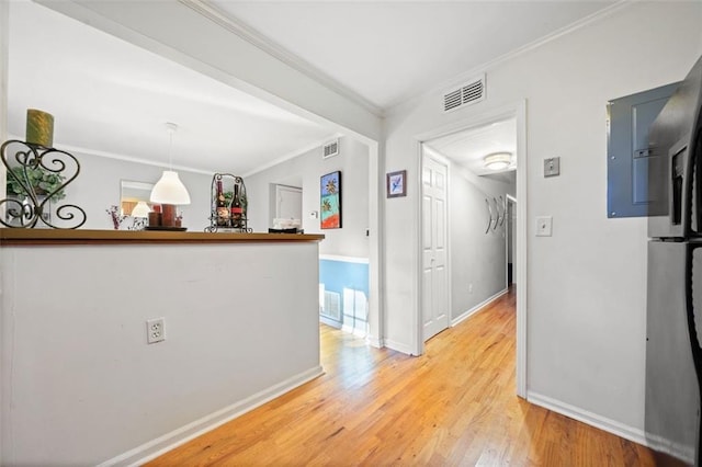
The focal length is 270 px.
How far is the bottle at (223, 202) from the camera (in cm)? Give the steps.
Edge pixels: (220, 178), (223, 227)
Physical size ≈ 34.8 cm
Size in the image = √((223 − 220)² + (227 − 178)²) = 49 px
Depth = focal length × physical size / size in the image = 270 × 34.8 / 49 = 191.8 cm
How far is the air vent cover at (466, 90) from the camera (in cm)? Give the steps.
Edge pixels: (442, 106), (485, 85)
Physical size ≈ 37.0 cm
Size in the image = √((485 − 442)² + (106 − 85)²) = 48 px
Depth = focal length × physical size / size in the image = 270 × 37.0 / 48 = 208.1 cm
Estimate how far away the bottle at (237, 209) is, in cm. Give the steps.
Edge pixels: (235, 183), (237, 228)
Physical size ≈ 33.1 cm
Size in the image = √((237 − 235)² + (228 − 183)²) = 45 px
Depth = focal length × physical size / size in the image = 270 × 33.1 / 45 = 198.6 cm
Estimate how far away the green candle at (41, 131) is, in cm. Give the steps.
Edge pixels: (40, 109), (40, 146)
Physical size ≈ 15.8 cm
Size in the image = 146 − 109 = 37 px
Depth = focal length × physical size / size in the image = 270 × 15.8 / 37 = 115.3 cm
